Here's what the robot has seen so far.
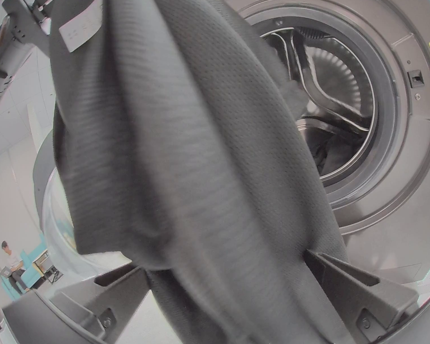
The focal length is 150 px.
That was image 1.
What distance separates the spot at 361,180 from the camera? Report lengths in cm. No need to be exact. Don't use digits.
fifteen centimetres
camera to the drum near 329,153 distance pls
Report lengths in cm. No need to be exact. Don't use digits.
twenty-eight centimetres
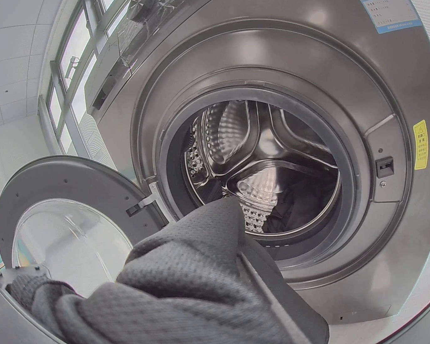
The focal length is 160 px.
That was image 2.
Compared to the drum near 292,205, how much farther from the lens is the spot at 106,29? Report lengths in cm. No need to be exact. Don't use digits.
seventy-one centimetres
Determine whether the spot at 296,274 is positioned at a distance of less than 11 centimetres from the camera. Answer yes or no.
no
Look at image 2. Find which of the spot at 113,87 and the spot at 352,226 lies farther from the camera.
the spot at 113,87
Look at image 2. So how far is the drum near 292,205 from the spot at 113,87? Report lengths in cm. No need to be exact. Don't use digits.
forty-seven centimetres
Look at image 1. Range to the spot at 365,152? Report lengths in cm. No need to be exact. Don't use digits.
seventeen centimetres
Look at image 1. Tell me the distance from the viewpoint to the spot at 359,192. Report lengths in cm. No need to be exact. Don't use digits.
fifteen centimetres
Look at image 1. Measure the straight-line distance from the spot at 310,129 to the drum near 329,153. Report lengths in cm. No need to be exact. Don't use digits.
fifteen centimetres
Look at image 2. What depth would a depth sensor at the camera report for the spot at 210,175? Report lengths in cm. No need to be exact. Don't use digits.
sixty-two centimetres
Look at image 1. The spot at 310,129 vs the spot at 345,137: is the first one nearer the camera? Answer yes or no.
no
